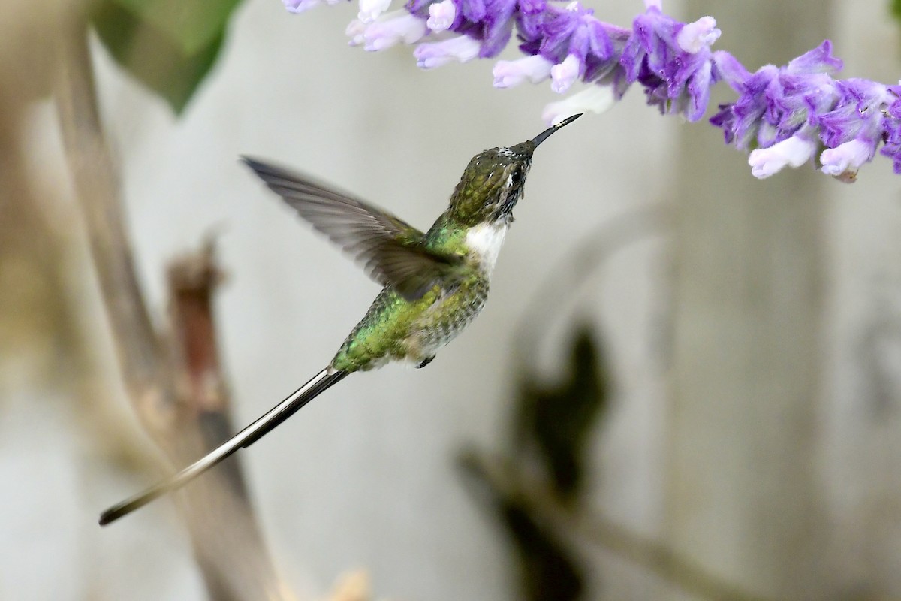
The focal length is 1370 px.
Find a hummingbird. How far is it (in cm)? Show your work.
Location: (402, 269)
Opposite edges: (103, 524), (575, 117)
Apparent size = √((575 − 103)² + (524 − 117)²) = 623 px
Real size ≈ 12.7 cm
Distance from the camera = focal length × real size / apparent size = 1370 × 12.7 / 623 = 27.9 cm
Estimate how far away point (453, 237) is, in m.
0.291
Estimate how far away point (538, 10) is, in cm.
22.8
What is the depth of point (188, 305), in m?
0.375
